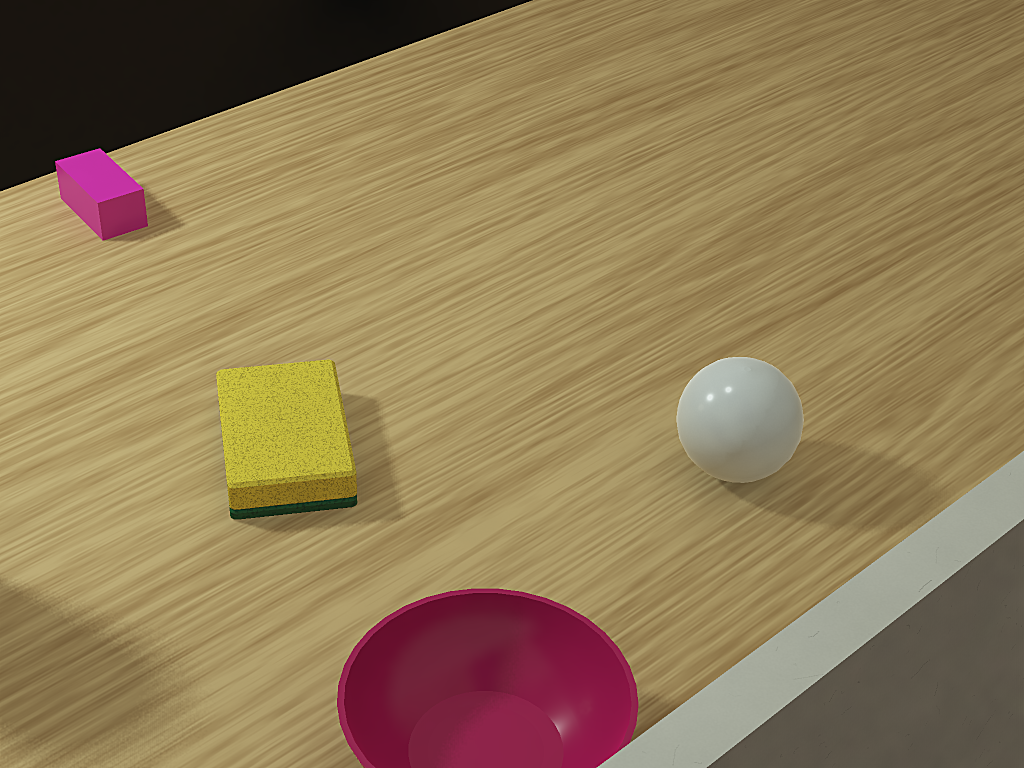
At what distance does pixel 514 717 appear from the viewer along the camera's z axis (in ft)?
2.409

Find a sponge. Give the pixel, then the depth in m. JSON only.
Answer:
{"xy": [285, 440], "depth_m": 0.853}

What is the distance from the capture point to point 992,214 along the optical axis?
1.108 m

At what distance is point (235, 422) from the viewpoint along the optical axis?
863 millimetres

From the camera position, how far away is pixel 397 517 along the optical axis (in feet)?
2.769

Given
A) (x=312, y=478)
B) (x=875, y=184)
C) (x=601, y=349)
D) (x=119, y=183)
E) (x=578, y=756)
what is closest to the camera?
(x=578, y=756)

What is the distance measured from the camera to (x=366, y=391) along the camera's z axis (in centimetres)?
92.8

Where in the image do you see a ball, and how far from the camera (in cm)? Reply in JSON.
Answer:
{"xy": [740, 419], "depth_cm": 83.2}

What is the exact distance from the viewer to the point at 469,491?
0.862m

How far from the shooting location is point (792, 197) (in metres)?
1.117

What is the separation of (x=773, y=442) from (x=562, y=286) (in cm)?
22.9

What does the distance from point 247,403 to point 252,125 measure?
1.172ft

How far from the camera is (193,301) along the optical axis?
99.3 centimetres

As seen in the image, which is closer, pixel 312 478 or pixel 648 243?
pixel 312 478

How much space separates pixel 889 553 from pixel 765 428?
0.314 metres

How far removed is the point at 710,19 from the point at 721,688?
95.7cm

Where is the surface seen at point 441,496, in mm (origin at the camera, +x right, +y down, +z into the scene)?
(-37, 59, 858)

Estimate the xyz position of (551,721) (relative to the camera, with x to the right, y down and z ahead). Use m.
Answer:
(0.018, 0.152, 0.732)
